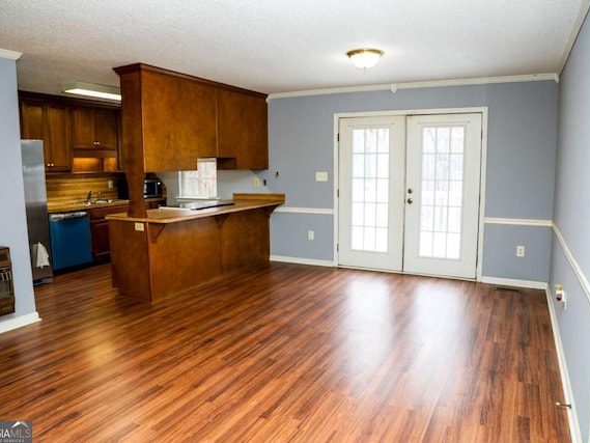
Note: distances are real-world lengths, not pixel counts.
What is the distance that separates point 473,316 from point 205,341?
2.37 meters

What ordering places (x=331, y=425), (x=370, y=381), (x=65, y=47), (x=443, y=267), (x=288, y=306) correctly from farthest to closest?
(x=443, y=267), (x=288, y=306), (x=65, y=47), (x=370, y=381), (x=331, y=425)

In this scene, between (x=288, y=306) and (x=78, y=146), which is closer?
(x=288, y=306)

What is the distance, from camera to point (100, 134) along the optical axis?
21.5ft

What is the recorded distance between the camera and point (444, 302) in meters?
4.44

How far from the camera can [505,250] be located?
5057 mm

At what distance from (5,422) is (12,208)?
1.96 m

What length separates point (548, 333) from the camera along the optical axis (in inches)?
143

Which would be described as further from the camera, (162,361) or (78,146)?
(78,146)

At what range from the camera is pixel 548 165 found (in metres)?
4.76

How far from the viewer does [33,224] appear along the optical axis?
17.4 ft

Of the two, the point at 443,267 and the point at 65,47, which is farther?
the point at 443,267

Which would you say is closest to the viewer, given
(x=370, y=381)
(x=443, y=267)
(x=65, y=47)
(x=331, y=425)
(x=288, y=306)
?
(x=331, y=425)

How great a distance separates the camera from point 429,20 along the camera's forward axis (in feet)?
9.70

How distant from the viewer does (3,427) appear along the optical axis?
7.98 ft

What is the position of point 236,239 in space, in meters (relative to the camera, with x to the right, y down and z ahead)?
(-0.75, 0.23, 5.76)

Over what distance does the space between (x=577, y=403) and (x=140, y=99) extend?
405 cm

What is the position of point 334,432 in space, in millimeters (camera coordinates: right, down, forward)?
(206, 1100, 2339)

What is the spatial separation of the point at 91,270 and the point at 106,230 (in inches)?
24.0

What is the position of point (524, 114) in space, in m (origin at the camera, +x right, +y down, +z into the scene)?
(2.47, -1.15, 4.80)

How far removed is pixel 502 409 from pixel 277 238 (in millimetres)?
4222

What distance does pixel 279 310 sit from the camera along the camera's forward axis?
427 centimetres

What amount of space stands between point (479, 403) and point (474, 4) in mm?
2356
